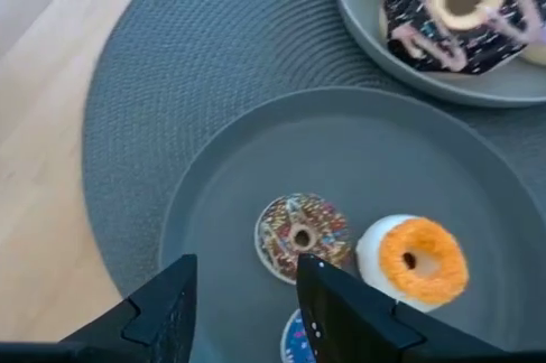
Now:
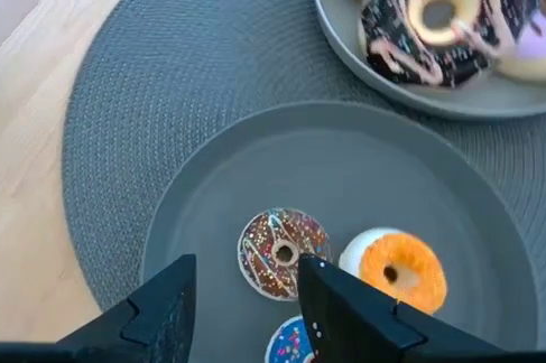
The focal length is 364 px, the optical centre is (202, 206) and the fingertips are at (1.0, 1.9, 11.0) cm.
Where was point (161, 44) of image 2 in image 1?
[181, 32]
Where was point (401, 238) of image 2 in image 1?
[421, 224]
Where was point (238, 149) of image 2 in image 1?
[256, 135]
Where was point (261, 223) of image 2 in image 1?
[279, 207]
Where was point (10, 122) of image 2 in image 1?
[31, 108]
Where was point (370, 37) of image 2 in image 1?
[392, 24]
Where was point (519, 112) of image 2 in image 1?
out of view
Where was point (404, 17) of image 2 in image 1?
[428, 3]
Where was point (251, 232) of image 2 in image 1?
[269, 216]
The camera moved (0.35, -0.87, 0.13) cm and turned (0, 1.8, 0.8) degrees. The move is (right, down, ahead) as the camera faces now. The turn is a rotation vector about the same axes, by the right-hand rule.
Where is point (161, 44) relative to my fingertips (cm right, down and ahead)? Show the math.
Match in image 1: (181, 32)
Lens distortion: small
Without the rotation = (181, 32) rotated by (0, -1.8, -0.8) degrees = (167, 32)
Shift in y = 32 - 44 = -12 px
Pixels from centre = 32 - 206 = -174 px
Depth = (focal length × move down - pixels from centre × move ahead) / shift = (364 × (-0.87) - (-174) × 0.13) / (-12) = (-316.68 - (-22.62)) / (-12) = -294.06 / (-12) = 24.5 cm
Right of the camera = (x - centre x) × depth / focal length = (161 - 202) × 24.5 / 364 = -2.8 cm
Down from the camera = (y - centre y) × depth / focal length = (44 - 206) × 24.5 / 364 = -10.9 cm
From the fingertips = (right, down, depth) - fingertips = (-2.8, -10.9, 24.5) - (1.0, 1.9, 11.0) = (-3.8, -12.8, 13.5) cm
Between the fingers? no
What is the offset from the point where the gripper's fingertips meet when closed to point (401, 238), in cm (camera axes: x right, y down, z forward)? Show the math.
Match in image 1: (421, 224)
Lens distortion: small
Without the rotation = (421, 224) rotated by (0, -1.8, -0.8) degrees = (406, 221)
Shift in y = 221 - 238 = -17 px
Pixels from centre = 221 - 206 = 15 px
Depth = (focal length × move down - pixels from centre × move ahead) / shift = (364 × (-0.87) - 15 × 0.13) / (-17) = (-316.68 - 1.95) / (-17) = -318.63 / (-17) = 18.7 cm
Right of the camera = (x - centre x) × depth / focal length = (401 - 202) × 18.7 / 364 = 10.2 cm
Down from the camera = (y - centre y) × depth / focal length = (238 - 206) × 18.7 / 364 = 1.6 cm
From the fingertips = (right, down, depth) - fingertips = (10.2, 1.6, 18.7) - (1.0, 1.9, 11.0) = (9.2, -0.3, 7.7) cm
Between the fingers? no
